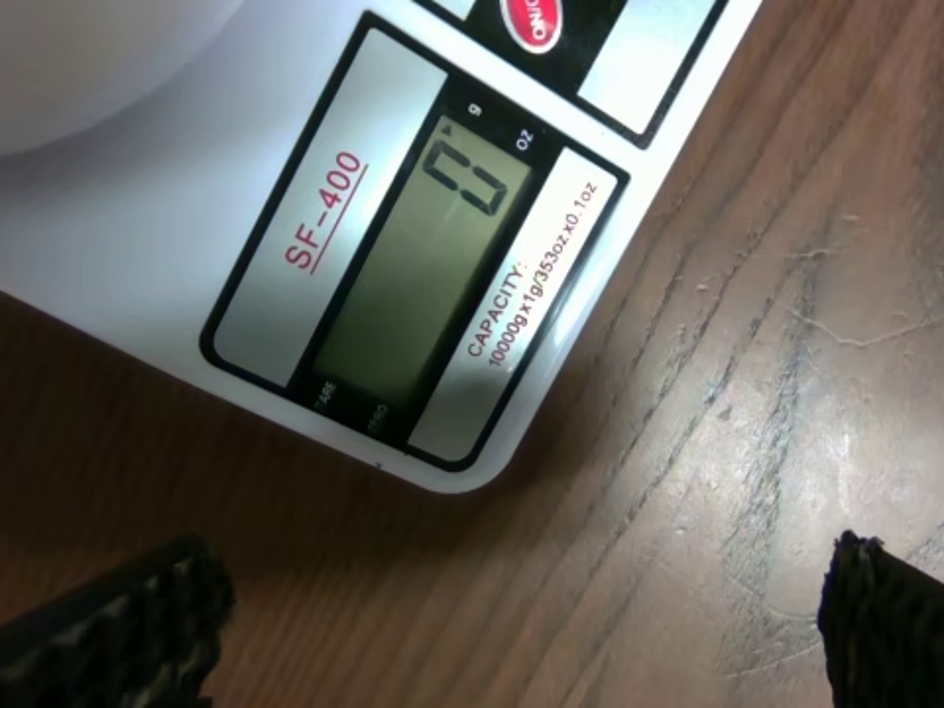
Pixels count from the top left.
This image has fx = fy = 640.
Question: What does the display located at (463, 183) measure across?
A. 44 mm
B. 4 mm
C. 9 mm
D. 20 mm
Answer: D

Question: Give me the longest visible dimension of the display located at (463, 183).
A. 36 mm
B. 77 mm
C. 53 mm
Answer: C

Question: Where along the depth axis is the scale located at (333, 233), counting from the camera?
A. 54 mm
B. 79 mm
C. 116 mm
Answer: C

Question: depth from camera for the display located at (463, 183)
A. 63 mm
B. 427 mm
C. 119 mm
D. 226 mm
Answer: C

